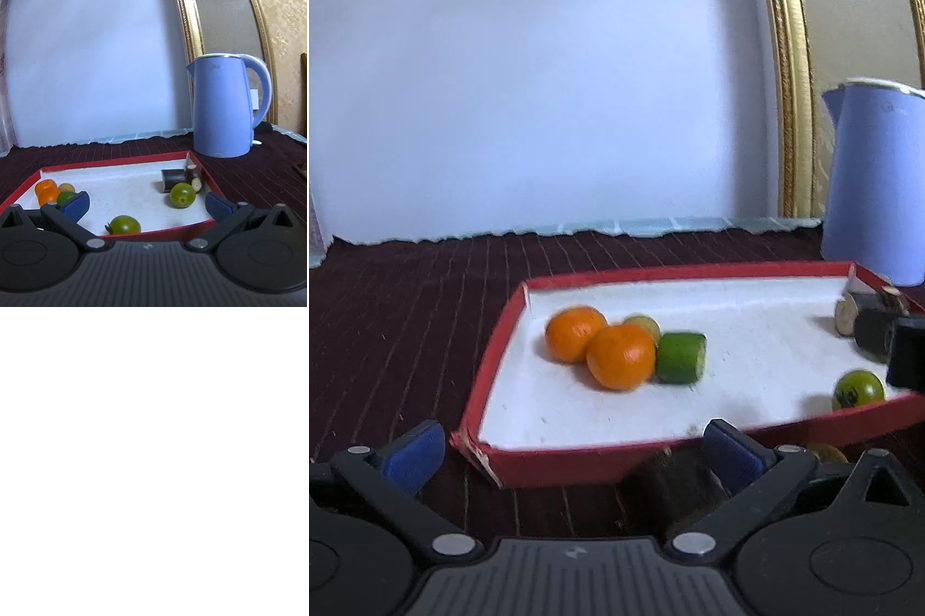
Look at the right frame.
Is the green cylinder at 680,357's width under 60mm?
Yes

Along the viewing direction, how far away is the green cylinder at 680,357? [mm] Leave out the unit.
234

